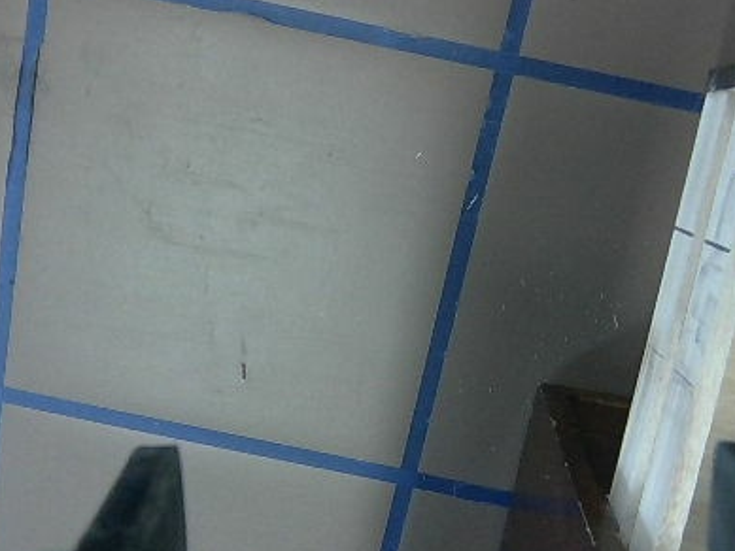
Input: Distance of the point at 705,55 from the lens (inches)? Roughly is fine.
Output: 17 inches
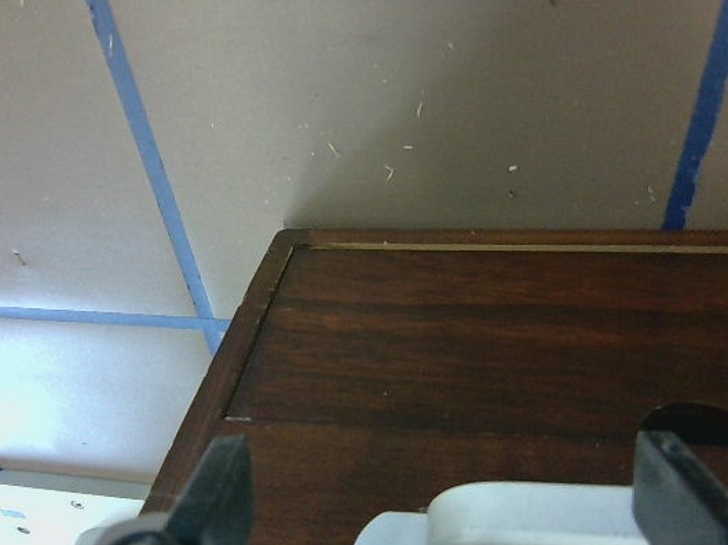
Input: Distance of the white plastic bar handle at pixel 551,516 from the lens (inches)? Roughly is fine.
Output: 6 inches
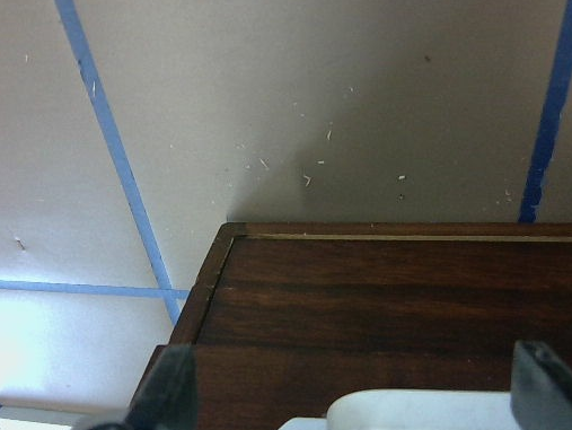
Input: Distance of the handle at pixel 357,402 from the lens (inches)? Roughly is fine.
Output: 7 inches
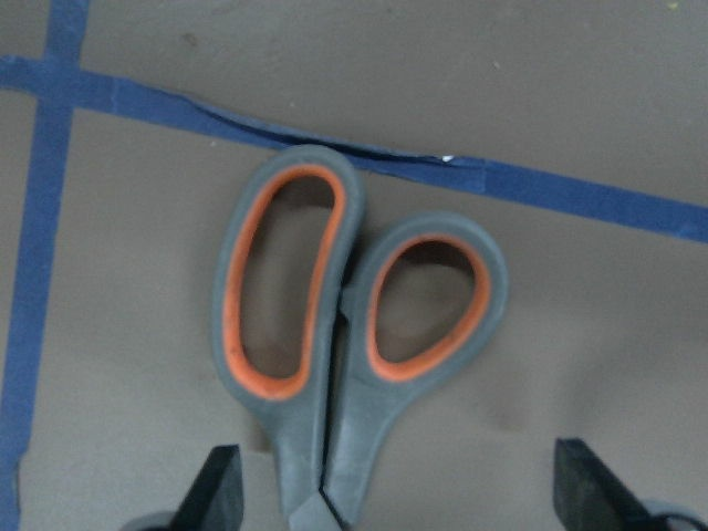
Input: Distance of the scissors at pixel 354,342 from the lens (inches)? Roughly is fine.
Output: 6 inches
